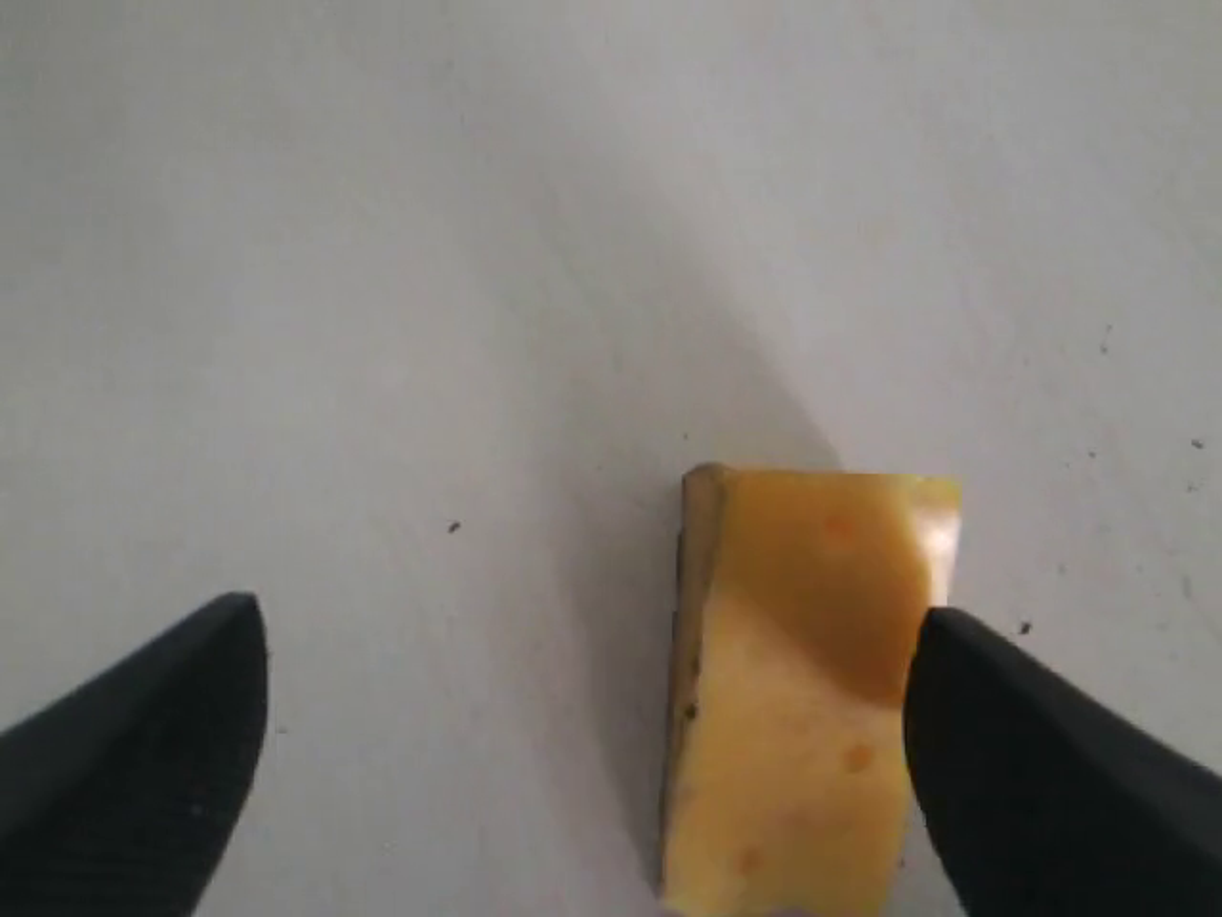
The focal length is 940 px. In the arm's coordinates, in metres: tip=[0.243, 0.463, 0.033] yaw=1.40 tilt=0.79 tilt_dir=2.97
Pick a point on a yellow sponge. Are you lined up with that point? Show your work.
Yellow sponge: pixel (814, 688)
Going straight down, the gripper lands at: (597, 707)
Error right in the picture: about 0.027 m
Error up in the picture: about 0.000 m
Picture right, in the arm's axes = (cos(yaw), sin(yaw)) = (cos(1.40), sin(1.40)) = (0.170, 0.985)
Picture up, in the arm's axes = (-sin(yaw), cos(yaw)) = (-0.985, 0.170)
Move = error right * picture right + error up * picture up = 0.027 * (0.170, 0.985) + 0.000 * (-0.985, 0.170) = (0.005, 0.027) m
New position = tip + move = (0.243, 0.463) + (0.005, 0.027) = (0.248, 0.490) m
Distance to move = sqrt(0.005^2 + 0.027^2) = 0.027 m
Lined up (within 0.02 m)? 0.027 >= 0.02, so no
